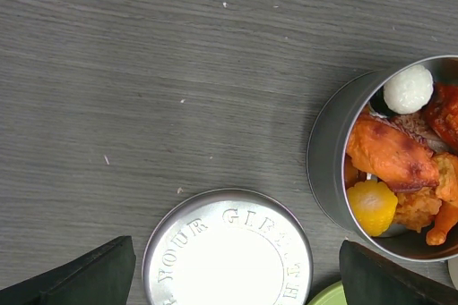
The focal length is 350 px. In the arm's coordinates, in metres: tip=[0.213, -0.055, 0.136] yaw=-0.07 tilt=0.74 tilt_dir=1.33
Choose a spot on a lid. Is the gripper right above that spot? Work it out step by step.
Lid: pixel (228, 266)
Where the gripper would land: (213, 205)
Offset right in the picture: about 0.011 m
Offset up in the picture: about -0.047 m
Picture right, in the arm's axes = (cos(yaw), sin(yaw)) = (cos(-0.07), sin(-0.07)) = (0.998, -0.070)
Picture up, in the arm's axes = (-sin(yaw), cos(yaw)) = (0.070, 0.998)
Move = offset right * picture right + offset up * picture up = 0.011 * (0.998, -0.070) + (-0.047) * (0.070, 0.998) = (0.008, -0.048) m
Goal = tip + move = (0.213, -0.055) + (0.008, -0.048) = (0.221, -0.103) m
Length of the move = sqrt(0.008^2 + (-0.048)^2) = 0.049 m
Lined up (within 0.02 m)? 0.049 >= 0.02, so no
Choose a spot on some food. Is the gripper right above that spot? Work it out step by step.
Food: pixel (373, 201)
Where the gripper would land: (213, 205)
Offset right in the picture: about 0.109 m
Offset up in the picture: about 0.007 m
Picture right, in the arm's axes = (cos(yaw), sin(yaw)) = (cos(-0.07), sin(-0.07)) = (0.998, -0.070)
Picture up, in the arm's axes = (-sin(yaw), cos(yaw)) = (0.070, 0.998)
Move = offset right * picture right + offset up * picture up = 0.109 * (0.998, -0.070) + 0.007 * (0.070, 0.998) = (0.109, -0.001) m
Goal = tip + move = (0.213, -0.055) + (0.109, -0.001) = (0.322, -0.056) m
Length of the move = sqrt(0.109^2 + (-0.001)^2) = 0.109 m
Lined up (within 0.02 m)? 0.109 >= 0.02, so no
